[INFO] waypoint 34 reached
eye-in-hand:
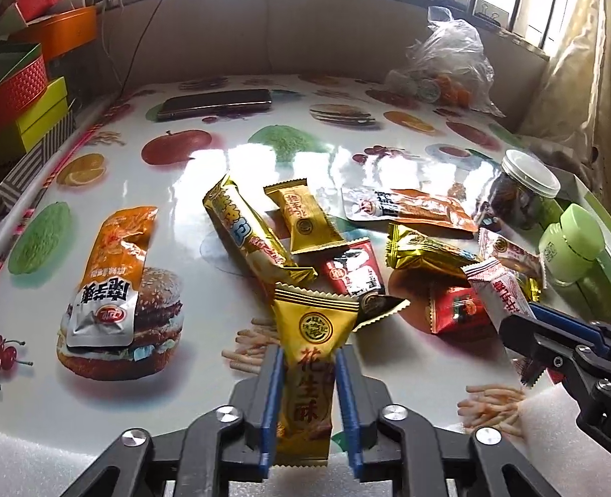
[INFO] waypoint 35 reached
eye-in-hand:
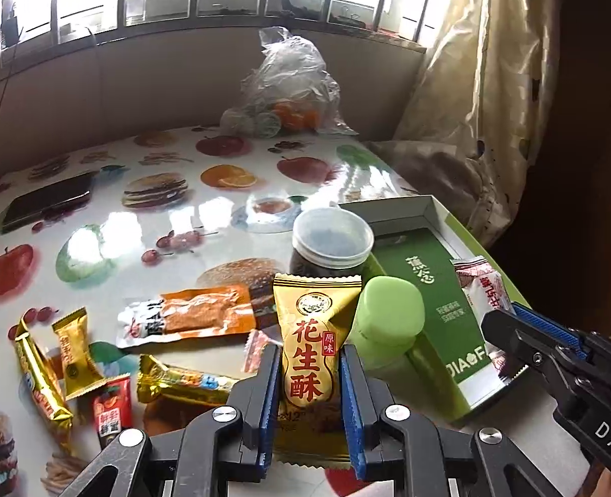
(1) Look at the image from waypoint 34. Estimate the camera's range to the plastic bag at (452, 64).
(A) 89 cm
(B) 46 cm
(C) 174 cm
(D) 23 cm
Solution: (B) 46 cm
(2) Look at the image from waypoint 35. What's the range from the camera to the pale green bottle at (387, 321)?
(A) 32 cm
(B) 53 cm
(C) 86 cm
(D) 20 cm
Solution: (D) 20 cm
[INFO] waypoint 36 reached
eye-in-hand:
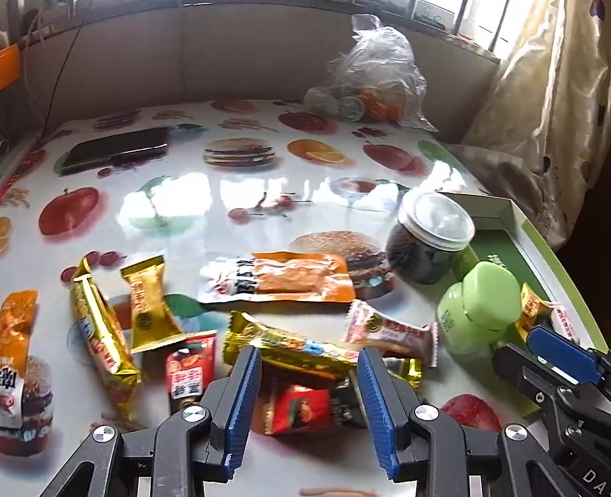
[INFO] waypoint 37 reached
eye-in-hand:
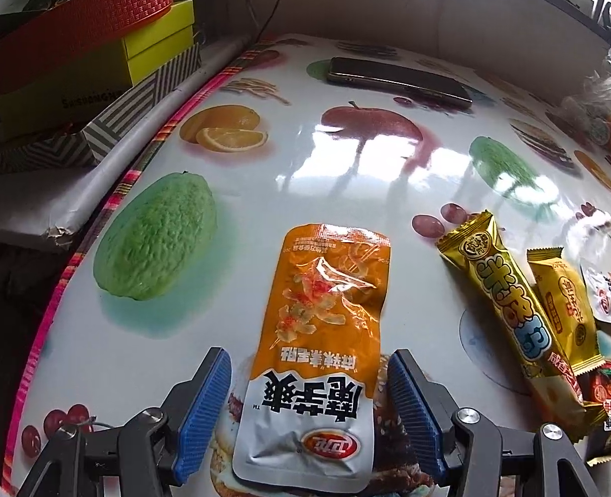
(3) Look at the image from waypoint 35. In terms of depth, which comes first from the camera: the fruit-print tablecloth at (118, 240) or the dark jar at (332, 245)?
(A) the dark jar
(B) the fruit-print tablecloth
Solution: (A) the dark jar
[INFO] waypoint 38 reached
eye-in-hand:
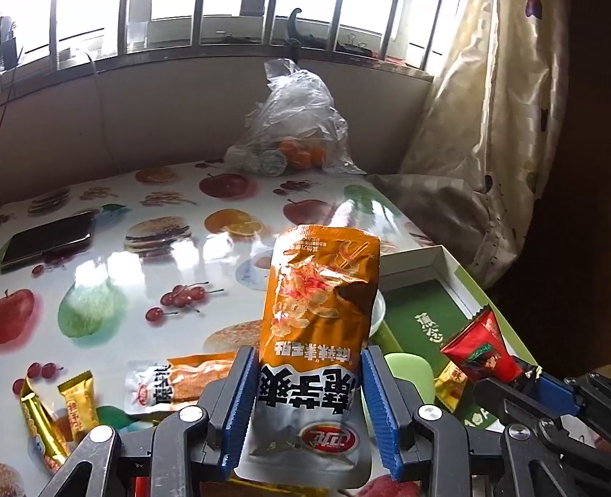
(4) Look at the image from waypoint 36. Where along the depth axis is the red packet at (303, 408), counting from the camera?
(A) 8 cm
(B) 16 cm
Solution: (B) 16 cm
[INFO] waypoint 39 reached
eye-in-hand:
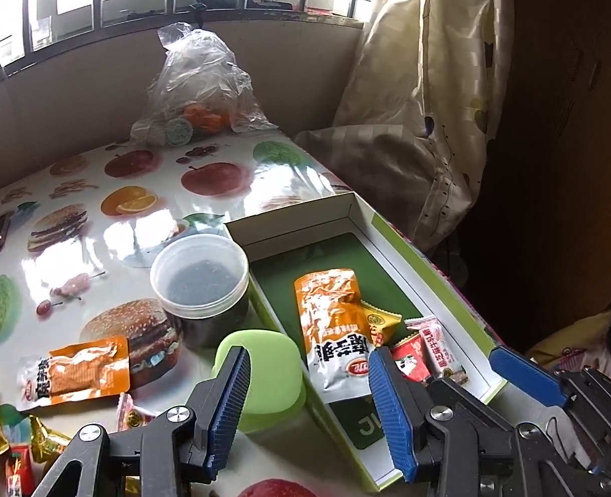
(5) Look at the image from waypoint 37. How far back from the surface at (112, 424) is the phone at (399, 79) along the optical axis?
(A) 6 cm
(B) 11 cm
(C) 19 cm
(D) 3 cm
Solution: (C) 19 cm
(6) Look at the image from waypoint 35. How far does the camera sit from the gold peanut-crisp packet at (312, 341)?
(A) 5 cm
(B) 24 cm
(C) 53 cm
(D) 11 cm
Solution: (D) 11 cm
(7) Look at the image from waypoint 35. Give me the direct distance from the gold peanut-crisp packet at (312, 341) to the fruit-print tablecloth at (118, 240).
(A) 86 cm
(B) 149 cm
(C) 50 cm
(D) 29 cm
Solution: (D) 29 cm
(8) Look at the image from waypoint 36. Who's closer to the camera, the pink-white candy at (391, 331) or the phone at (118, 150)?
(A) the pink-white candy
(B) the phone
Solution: (A) the pink-white candy
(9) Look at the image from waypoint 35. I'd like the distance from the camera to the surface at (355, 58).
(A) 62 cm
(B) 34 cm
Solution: (A) 62 cm
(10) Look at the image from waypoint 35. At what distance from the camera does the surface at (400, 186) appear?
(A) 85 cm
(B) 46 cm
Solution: (B) 46 cm
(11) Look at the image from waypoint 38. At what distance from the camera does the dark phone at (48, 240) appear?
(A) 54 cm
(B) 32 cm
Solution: (B) 32 cm
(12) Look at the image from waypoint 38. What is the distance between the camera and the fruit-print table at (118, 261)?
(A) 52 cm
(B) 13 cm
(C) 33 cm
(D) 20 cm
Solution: (C) 33 cm
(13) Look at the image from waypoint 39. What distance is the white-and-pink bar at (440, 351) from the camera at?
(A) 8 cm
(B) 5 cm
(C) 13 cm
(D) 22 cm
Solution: (D) 22 cm
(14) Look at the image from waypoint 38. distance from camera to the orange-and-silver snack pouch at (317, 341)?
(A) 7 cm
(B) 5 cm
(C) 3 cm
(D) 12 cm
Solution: (D) 12 cm
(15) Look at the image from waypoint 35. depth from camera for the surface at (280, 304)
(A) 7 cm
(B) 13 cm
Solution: (B) 13 cm
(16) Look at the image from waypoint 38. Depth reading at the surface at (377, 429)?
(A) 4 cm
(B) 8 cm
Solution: (B) 8 cm
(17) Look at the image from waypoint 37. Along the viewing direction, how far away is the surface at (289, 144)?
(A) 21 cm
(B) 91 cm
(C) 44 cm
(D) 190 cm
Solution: (A) 21 cm
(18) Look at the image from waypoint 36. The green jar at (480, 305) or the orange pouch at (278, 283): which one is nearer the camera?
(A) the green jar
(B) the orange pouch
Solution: (A) the green jar
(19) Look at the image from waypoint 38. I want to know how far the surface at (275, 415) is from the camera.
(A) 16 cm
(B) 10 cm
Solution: (B) 10 cm
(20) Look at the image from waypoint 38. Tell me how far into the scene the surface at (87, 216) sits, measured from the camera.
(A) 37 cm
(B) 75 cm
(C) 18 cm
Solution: (A) 37 cm
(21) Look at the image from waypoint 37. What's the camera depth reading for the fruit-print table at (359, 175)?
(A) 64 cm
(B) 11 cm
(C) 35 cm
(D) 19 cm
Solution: (D) 19 cm
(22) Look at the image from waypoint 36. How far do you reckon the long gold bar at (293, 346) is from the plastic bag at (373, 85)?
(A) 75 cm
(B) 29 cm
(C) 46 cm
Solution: (C) 46 cm
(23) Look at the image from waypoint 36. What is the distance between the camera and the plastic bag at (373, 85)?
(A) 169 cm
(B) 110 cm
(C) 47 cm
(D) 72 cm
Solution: (C) 47 cm
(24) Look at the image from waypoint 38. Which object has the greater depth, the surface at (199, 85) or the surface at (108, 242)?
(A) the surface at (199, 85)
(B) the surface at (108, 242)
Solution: (A) the surface at (199, 85)
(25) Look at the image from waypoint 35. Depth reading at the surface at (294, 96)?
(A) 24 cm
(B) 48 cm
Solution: (B) 48 cm
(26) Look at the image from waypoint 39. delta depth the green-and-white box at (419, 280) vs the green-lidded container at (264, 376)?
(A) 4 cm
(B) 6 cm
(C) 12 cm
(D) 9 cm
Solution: (C) 12 cm
